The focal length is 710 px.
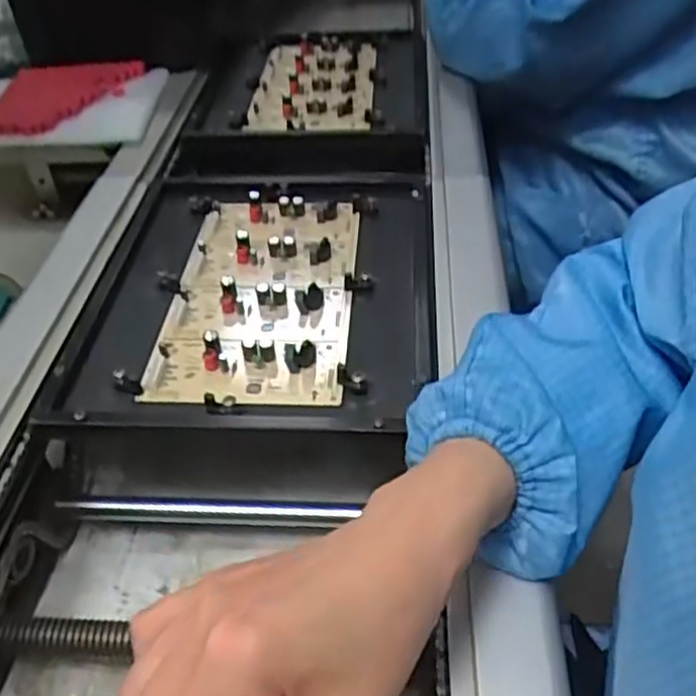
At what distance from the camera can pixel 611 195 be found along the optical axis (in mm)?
856

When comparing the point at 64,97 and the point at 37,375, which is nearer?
the point at 37,375

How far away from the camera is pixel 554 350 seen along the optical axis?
318mm

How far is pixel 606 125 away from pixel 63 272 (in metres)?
0.626

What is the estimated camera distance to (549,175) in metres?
0.862

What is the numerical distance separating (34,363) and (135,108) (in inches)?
13.17

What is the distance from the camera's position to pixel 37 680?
41.1 centimetres

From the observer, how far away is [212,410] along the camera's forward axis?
411 mm

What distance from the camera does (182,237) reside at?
537mm

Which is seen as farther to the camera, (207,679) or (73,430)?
(73,430)

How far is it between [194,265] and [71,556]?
0.214 metres

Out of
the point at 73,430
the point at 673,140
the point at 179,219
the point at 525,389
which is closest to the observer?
the point at 525,389

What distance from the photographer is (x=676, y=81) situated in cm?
78.7

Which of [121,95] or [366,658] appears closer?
[366,658]

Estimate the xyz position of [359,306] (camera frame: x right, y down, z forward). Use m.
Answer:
(0.008, -0.029, 0.492)

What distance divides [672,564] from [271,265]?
0.356 m

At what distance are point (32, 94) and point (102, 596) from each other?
1.593 feet

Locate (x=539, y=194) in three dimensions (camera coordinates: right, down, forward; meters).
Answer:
(0.235, -0.188, 0.874)

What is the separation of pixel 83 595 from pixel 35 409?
0.419 ft

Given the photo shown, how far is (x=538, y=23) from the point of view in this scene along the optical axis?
2.379ft

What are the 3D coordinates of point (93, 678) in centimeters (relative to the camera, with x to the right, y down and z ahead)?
(-14.7, 19.1, 41.3)

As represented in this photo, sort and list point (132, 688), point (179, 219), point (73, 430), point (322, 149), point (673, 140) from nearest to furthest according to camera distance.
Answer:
point (132, 688), point (73, 430), point (179, 219), point (322, 149), point (673, 140)

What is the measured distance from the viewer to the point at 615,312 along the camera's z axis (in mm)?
345
